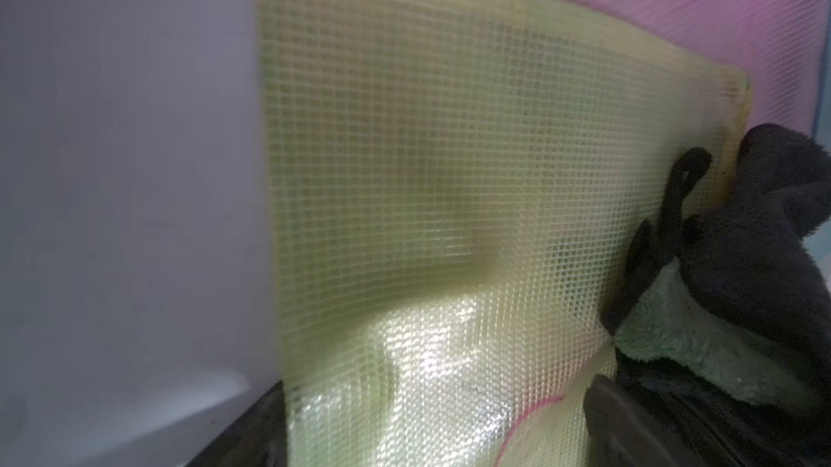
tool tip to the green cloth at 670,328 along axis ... 3.7 cm
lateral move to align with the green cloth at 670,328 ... 9.6 cm right
